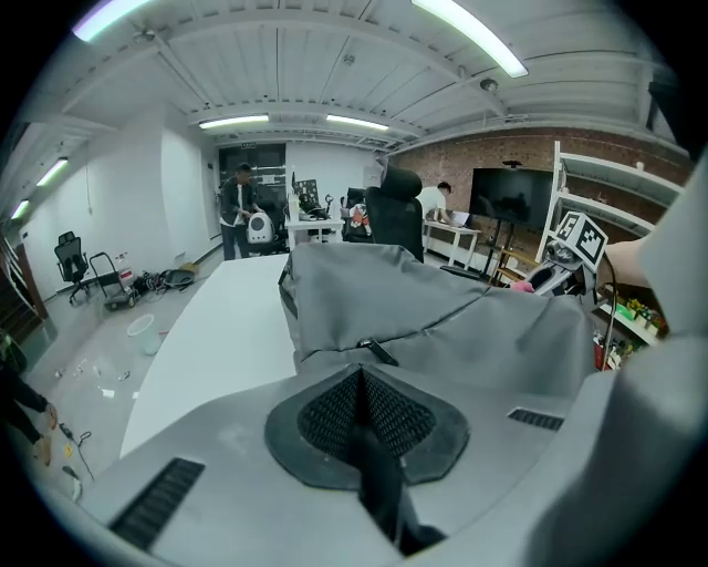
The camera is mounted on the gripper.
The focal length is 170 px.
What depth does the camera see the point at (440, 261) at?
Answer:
It's about 126.7 in away.
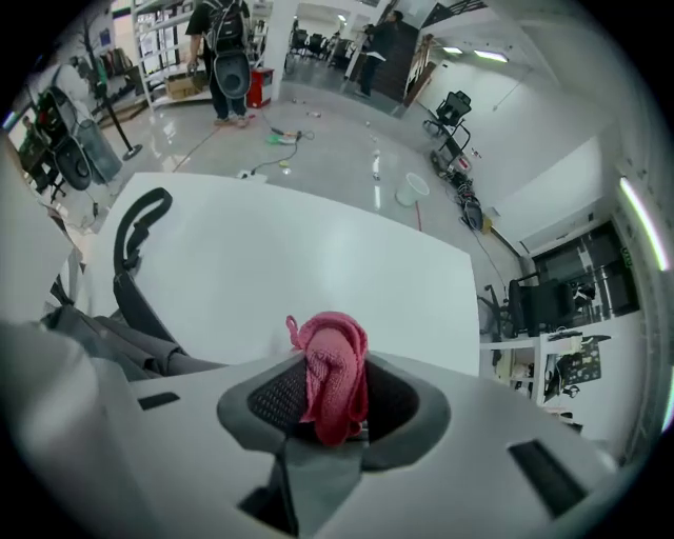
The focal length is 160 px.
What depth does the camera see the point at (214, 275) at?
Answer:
It's about 7.3 in away.
